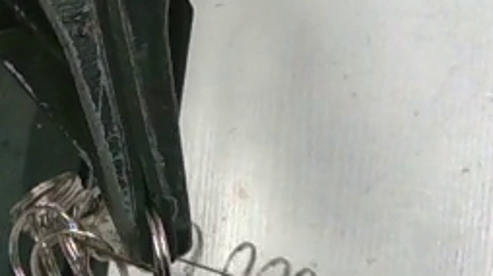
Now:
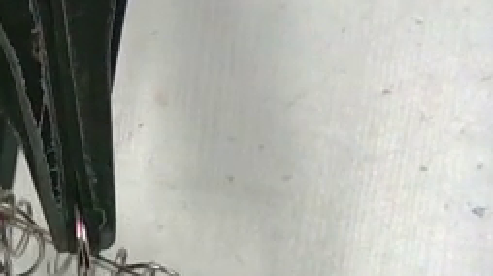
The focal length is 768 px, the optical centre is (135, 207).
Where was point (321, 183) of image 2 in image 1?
[406, 264]
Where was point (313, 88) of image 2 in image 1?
[390, 171]
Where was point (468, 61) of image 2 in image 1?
out of view
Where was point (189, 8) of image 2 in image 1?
[263, 105]
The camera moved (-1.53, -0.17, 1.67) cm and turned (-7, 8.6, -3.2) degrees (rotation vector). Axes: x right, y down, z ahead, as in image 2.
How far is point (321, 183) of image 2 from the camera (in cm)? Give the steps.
Same point in image 1: (406, 264)
Lens distortion: small
Corrected for the turn = (406, 264) rotated by (7, -8.6, 3.2) degrees = (281, 181)
Disparity in x = 281 − 321 = -40 px
Pixels from centre = 281 − 135 = 146 px
Depth = (focal length × move right − pixels from centre × move ahead) / disparity = (768 × (-1.53) − 146 × 1.67) / (-40) = (-1175.04 − 243.82) / (-40) = -1418.86 / (-40) = 35.5 cm
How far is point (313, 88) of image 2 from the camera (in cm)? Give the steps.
Same point in image 1: (390, 171)
Lens distortion: small
Corrected for the turn = (390, 171) rotated by (7, -8.6, 3.2) degrees = (274, 90)
Disparity in x = 274 − 313 = -39 px
Pixels from centre = 274 − 135 = 139 px
Depth = (focal length × move right − pixels from centre × move ahead) / disparity = (768 × (-1.53) − 139 × 1.67) / (-39) = (-1175.04 − 232.13) / (-39) = -1407.17 / (-39) = 36.1 cm
